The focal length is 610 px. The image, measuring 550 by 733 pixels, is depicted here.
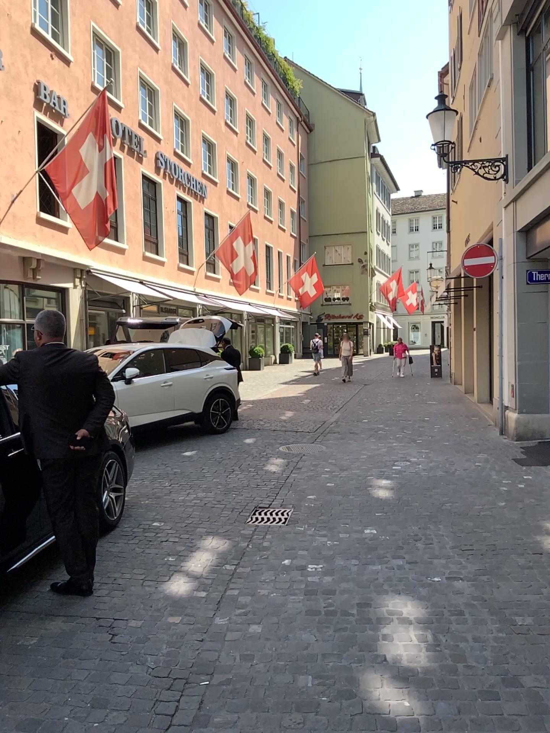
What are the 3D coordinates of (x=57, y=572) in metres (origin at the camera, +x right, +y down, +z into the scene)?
(-1.52, 1.45, 4.26)

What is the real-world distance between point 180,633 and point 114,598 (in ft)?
2.21

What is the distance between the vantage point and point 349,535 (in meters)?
4.97

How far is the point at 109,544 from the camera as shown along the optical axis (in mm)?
4887

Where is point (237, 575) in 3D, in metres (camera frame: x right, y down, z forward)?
(-0.26, 1.46, 4.22)

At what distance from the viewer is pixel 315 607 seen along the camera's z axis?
3.68 m

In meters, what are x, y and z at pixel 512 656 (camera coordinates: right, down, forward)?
(1.16, 1.43, 3.00)

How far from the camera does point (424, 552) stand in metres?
4.47

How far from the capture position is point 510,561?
4246 millimetres

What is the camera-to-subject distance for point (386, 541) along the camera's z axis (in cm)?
477

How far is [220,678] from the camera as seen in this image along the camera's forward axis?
292 cm

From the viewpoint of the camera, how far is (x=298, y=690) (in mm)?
2807

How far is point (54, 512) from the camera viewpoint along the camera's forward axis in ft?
13.0

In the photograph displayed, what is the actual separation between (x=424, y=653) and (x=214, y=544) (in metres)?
2.18
